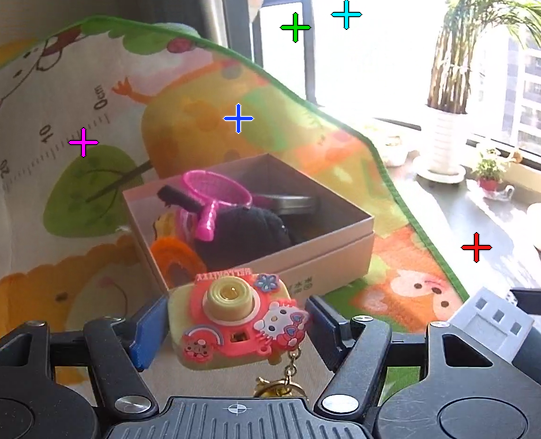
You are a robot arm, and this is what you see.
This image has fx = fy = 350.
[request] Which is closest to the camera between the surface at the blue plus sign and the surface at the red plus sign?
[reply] surface at the blue plus sign
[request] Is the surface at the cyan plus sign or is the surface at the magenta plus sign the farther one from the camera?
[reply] surface at the cyan plus sign
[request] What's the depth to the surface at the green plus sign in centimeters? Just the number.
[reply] 276.8
